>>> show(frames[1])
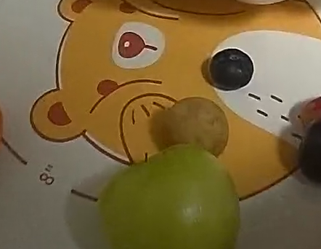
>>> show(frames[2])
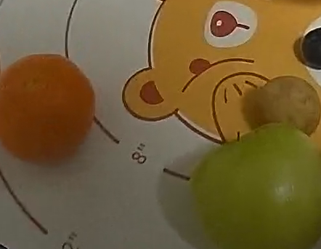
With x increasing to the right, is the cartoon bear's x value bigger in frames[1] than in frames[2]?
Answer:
No
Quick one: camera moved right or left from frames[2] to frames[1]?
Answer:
Right
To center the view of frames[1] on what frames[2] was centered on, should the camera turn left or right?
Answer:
Left
